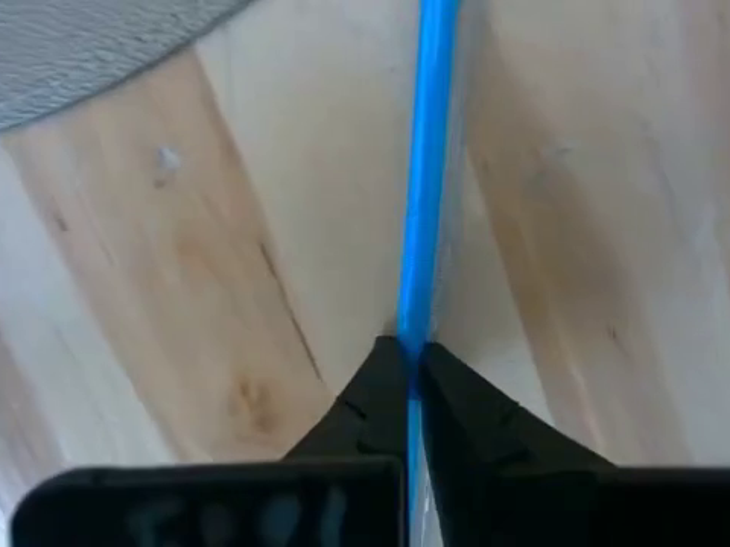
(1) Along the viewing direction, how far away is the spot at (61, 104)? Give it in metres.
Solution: 0.107
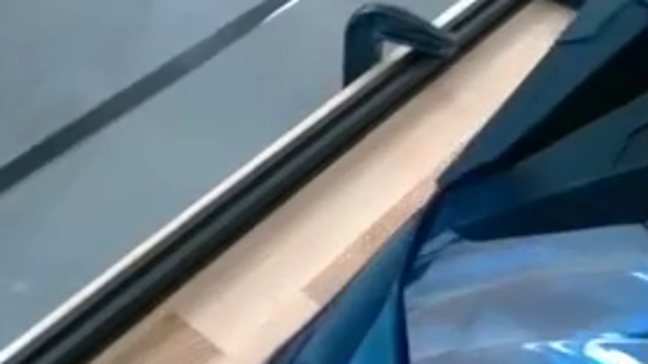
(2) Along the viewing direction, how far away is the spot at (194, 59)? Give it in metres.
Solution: 2.161
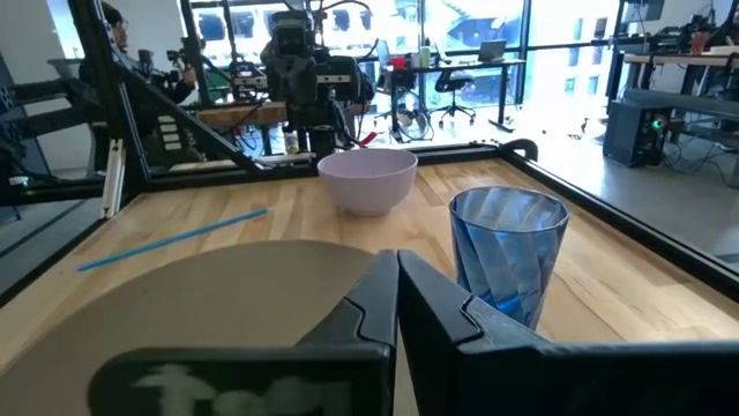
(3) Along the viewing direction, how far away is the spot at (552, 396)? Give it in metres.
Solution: 0.037
